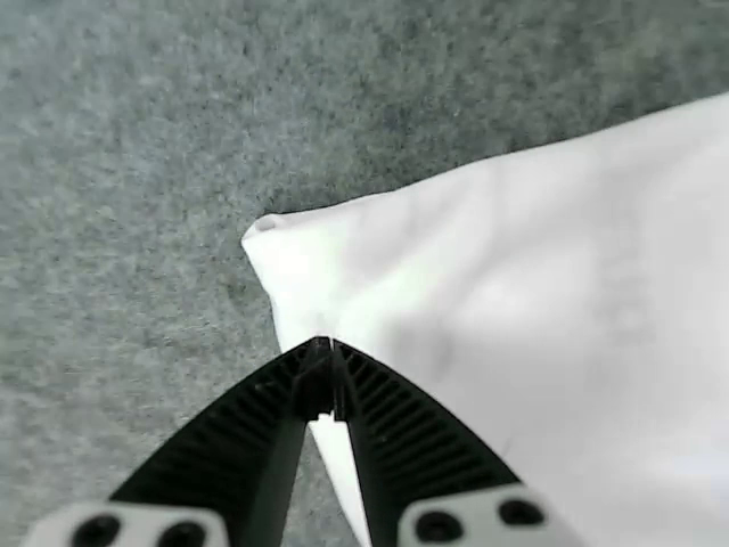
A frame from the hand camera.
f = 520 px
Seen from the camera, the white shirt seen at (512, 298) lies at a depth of 15.8 centimetres.
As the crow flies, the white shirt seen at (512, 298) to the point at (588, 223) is 3.1 centimetres.
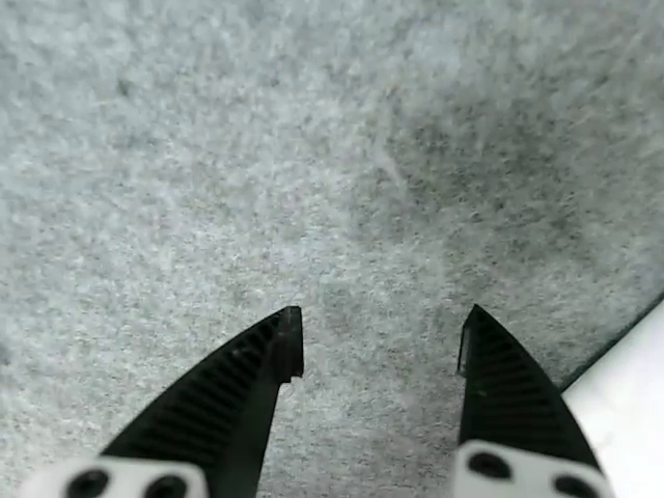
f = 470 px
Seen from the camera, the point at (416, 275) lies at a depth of 14.3 centimetres.
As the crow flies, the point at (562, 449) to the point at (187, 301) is 11.8 centimetres.
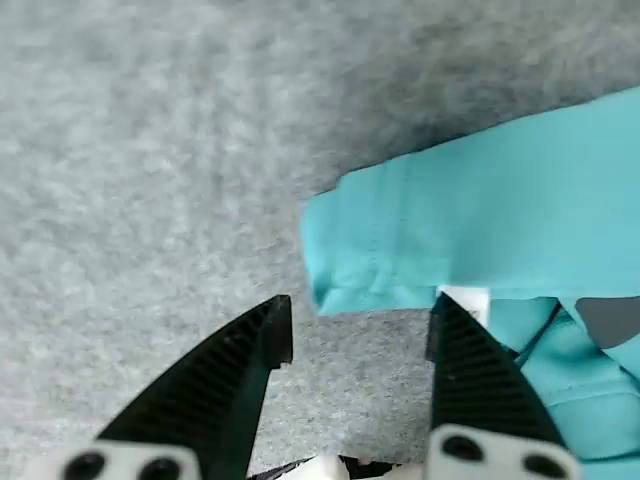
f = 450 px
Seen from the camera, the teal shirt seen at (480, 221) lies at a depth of 13.1 centimetres.
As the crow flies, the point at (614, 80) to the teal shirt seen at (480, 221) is 5.3 centimetres.
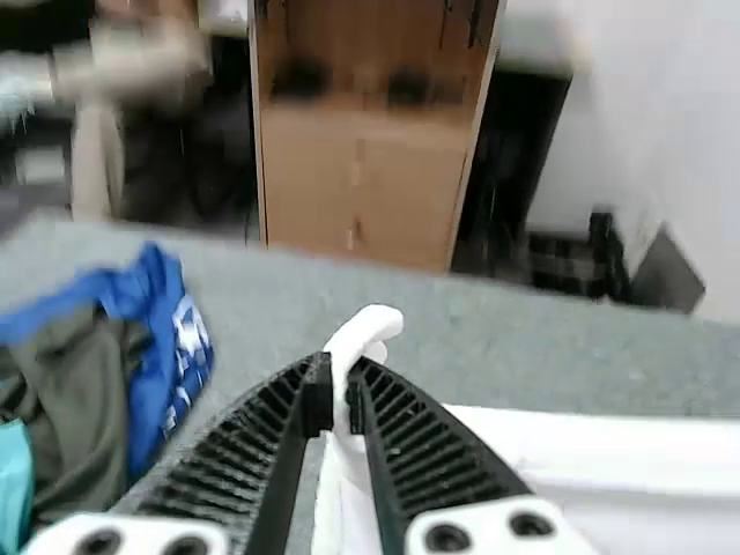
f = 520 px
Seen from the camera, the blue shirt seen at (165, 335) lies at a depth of 55.1 centimetres.
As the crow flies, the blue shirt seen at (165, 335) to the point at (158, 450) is 13.2 centimetres.
